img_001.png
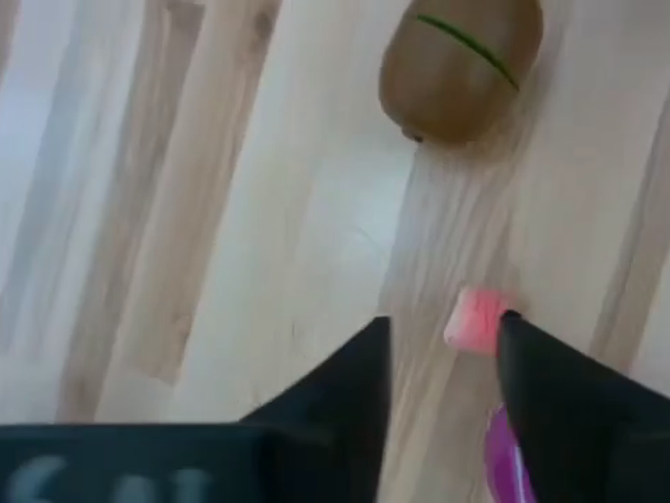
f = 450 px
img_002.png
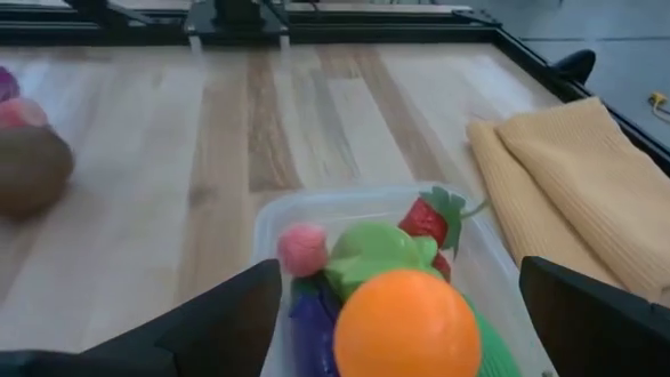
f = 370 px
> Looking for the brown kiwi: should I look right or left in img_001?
Right.
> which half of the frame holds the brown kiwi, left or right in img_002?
Left.
